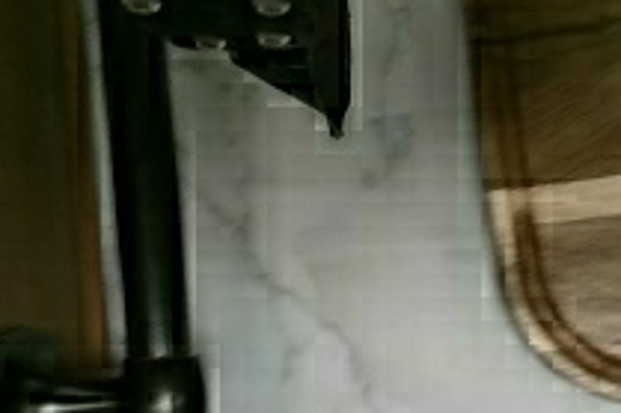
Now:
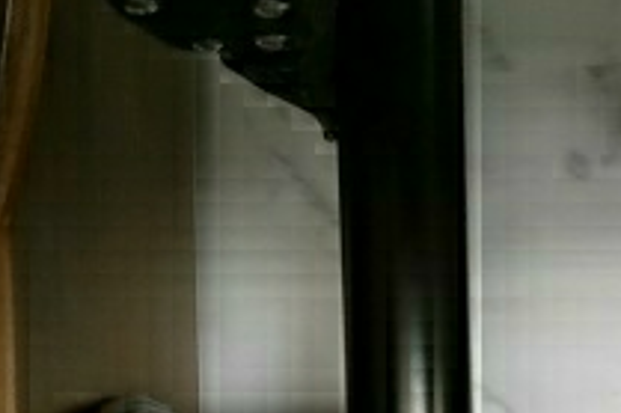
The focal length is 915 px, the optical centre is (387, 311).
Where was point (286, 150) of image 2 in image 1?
[195, 184]
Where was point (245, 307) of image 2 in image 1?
hidden
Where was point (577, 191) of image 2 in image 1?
[371, 197]
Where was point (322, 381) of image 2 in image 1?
[226, 324]
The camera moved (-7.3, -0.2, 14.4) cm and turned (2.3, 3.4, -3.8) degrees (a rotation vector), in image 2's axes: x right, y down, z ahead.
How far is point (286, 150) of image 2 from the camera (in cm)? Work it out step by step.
Same point in image 1: (195, 184)
Lens distortion: small
Corrected for the turn = (195, 184) rotated by (-2.3, -3.4, 3.8) degrees = (146, 205)
Disparity in x = 146 − 286 = -140 px
Pixels from centre = 146 − 387 = -241 px
Depth = (focal length × move right − pixels from centre × move ahead) ÷ disparity = (915 × (-7.3) − (-241) × 14.4) ÷ (-140) = (-6679.5 − (-3470.4)) ÷ (-140) = -3209.1 ÷ (-140) = 22.9 cm
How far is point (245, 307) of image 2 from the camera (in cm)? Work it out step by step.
Same point in image 1: hidden, so can't triangulate
Depth ≈ 23.0 cm
